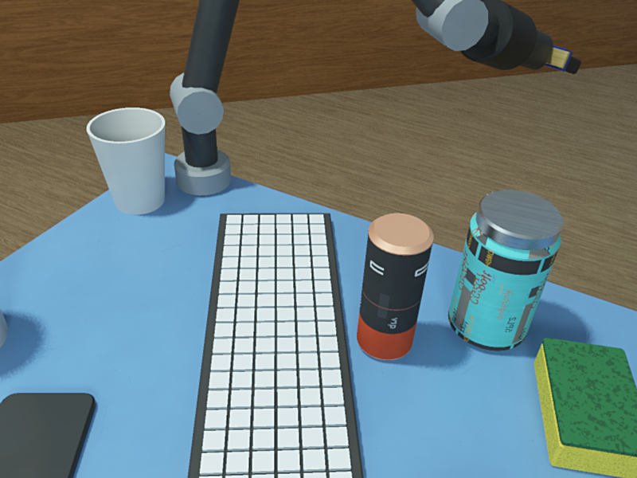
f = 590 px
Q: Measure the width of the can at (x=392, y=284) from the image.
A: 5.1 cm
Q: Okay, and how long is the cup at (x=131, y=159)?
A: 12.3 cm
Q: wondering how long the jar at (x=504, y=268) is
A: 14.9 cm
